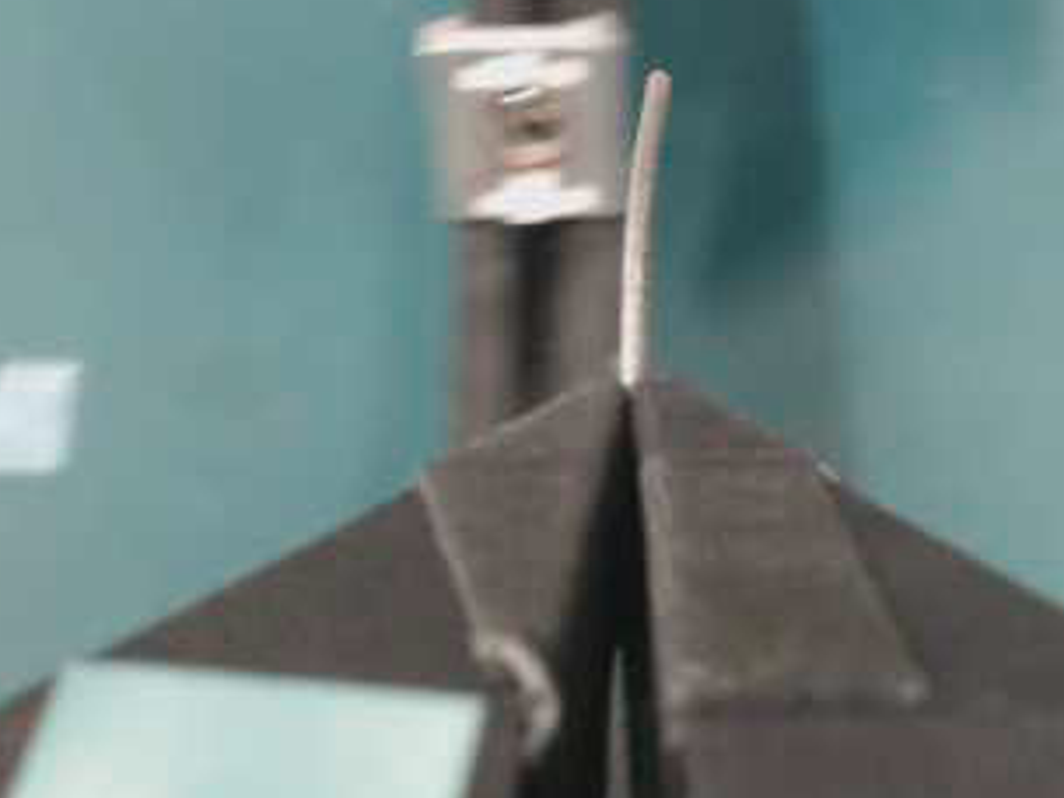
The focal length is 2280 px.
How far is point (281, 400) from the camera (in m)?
0.29
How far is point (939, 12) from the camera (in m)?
0.33
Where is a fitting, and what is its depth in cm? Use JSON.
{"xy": [523, 124], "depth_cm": 24.6}
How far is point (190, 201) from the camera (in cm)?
30.9
